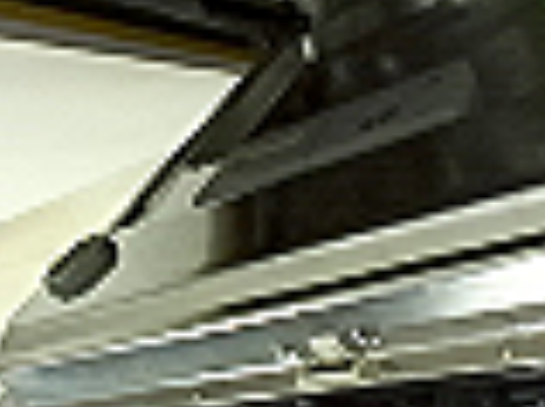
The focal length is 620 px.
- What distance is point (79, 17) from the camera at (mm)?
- approx. 652 millimeters
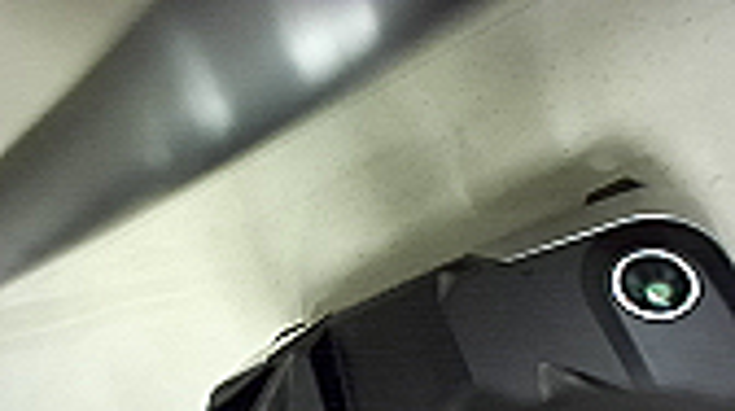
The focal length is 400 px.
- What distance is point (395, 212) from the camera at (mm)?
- approx. 741 millimeters
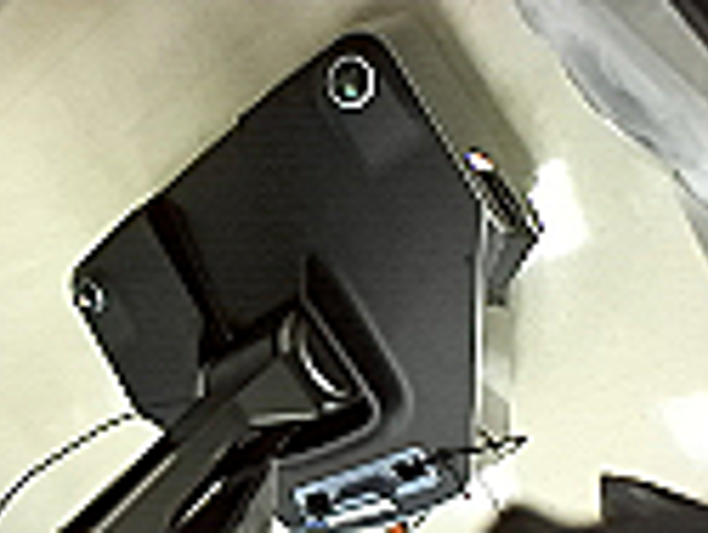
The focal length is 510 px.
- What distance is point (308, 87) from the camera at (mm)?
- approx. 593 millimeters
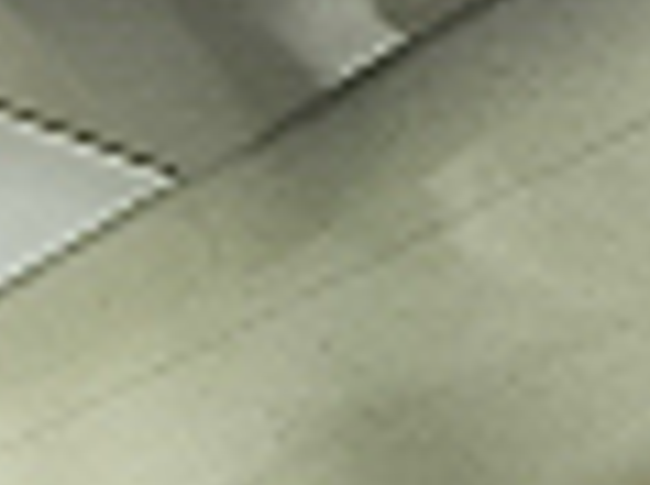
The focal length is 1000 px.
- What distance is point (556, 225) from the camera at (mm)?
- approx. 759 millimeters
